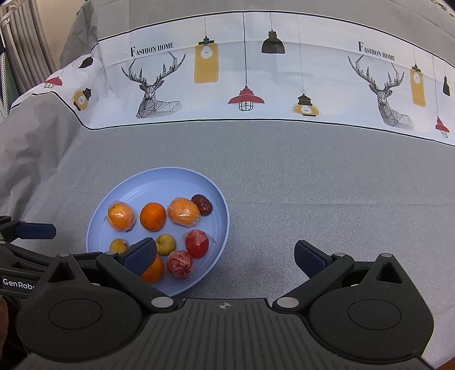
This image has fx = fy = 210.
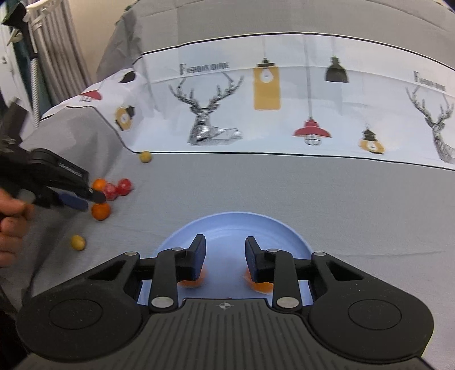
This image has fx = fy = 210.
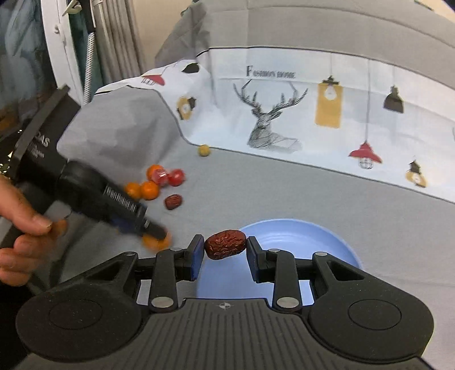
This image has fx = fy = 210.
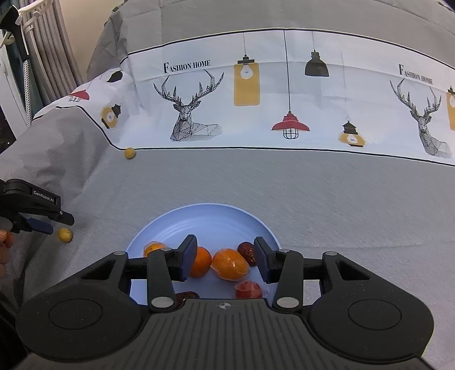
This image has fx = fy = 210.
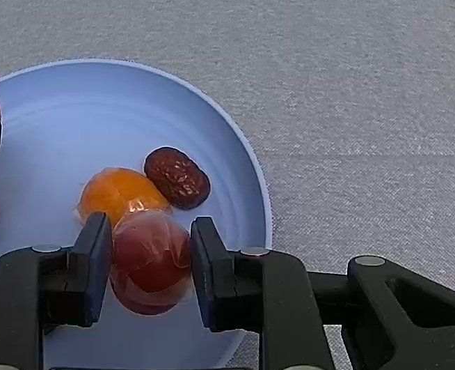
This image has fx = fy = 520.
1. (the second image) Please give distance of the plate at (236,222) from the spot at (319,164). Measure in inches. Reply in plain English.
My estimate is 7.7 inches.
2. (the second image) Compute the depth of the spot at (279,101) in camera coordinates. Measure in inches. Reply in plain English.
The spot at (279,101) sits about 17.1 inches away.
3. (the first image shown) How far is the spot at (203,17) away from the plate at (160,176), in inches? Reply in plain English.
They're about 16.9 inches apart.
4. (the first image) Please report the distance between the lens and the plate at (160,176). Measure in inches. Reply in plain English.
About 12.3 inches.
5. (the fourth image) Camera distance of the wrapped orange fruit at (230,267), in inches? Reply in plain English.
Somewhere near 8.3 inches.
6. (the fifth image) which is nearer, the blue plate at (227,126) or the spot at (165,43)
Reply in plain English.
The blue plate at (227,126), it seems.
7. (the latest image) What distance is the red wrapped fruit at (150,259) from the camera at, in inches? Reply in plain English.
Estimated at 5.4 inches.
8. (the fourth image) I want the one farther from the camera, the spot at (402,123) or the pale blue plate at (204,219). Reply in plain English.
The spot at (402,123).
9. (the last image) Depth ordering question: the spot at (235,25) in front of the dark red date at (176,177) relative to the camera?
No
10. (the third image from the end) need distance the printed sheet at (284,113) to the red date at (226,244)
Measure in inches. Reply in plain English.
They're about 16.8 inches apart.
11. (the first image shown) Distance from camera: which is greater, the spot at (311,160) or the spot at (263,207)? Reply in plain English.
The more distant is the spot at (311,160).
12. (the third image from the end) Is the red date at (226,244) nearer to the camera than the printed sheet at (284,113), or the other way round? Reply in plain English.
The red date, it seems.
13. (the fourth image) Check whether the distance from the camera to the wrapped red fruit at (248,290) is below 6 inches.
No
